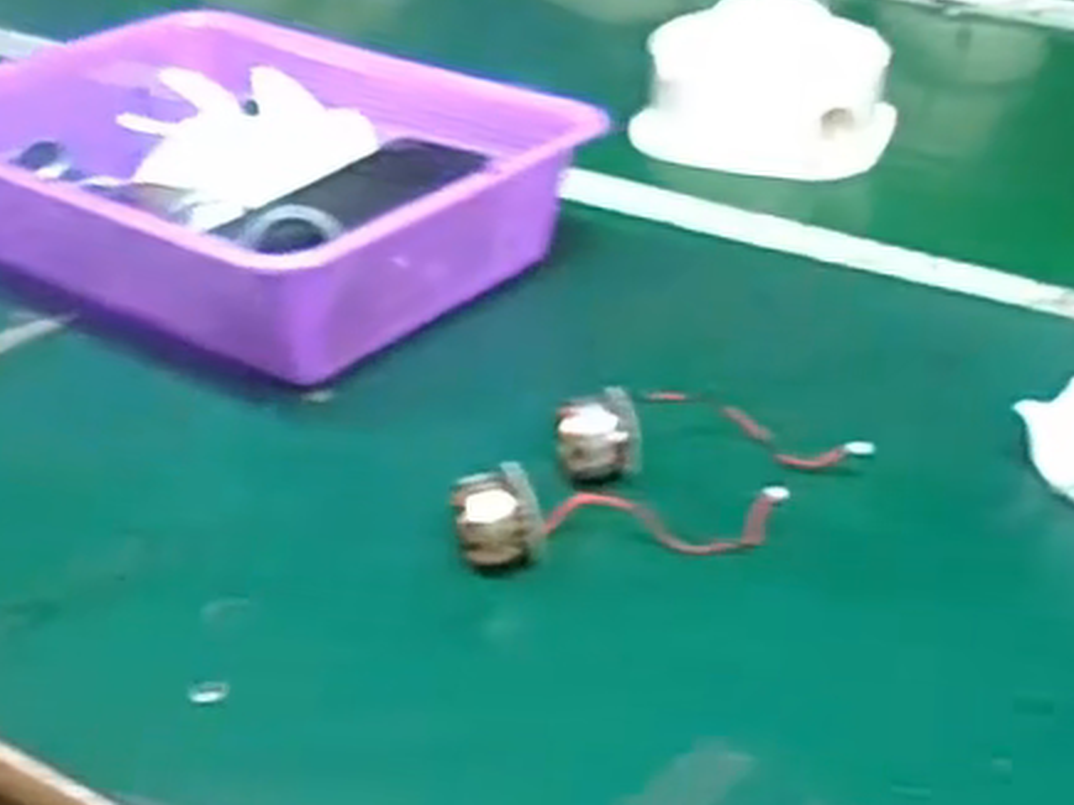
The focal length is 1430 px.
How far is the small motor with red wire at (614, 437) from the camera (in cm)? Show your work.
Endpoints: (557, 461), (874, 444)
Physical size ≈ 11.4 cm
Size in pixels = √((874 - 557)² + (461 - 444)²) = 317 px
Distance from the camera = focal length · physical size / size in pixels = 1430 · 11.4 / 317 = 51.4 cm
